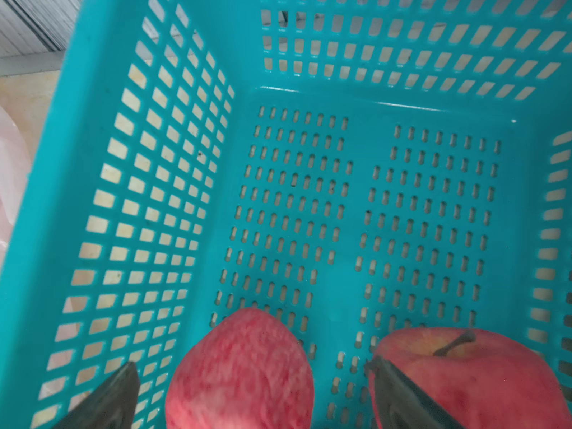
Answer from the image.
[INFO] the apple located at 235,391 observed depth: 10 cm
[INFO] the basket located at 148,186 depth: 12 cm
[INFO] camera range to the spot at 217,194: 18 cm
